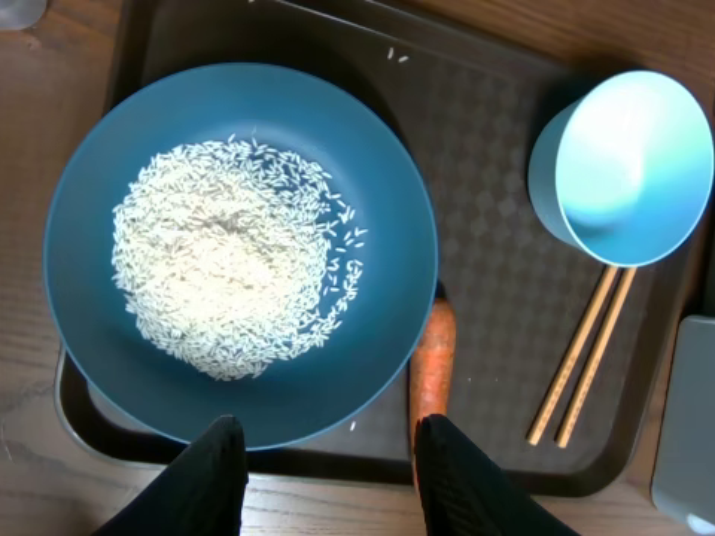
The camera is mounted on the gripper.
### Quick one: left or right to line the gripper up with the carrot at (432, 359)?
right

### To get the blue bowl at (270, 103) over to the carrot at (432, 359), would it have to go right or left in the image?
right

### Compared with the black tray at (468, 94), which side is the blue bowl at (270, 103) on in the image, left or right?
left

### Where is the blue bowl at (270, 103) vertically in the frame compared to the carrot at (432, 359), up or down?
up

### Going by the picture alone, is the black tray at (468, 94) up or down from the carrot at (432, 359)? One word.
up

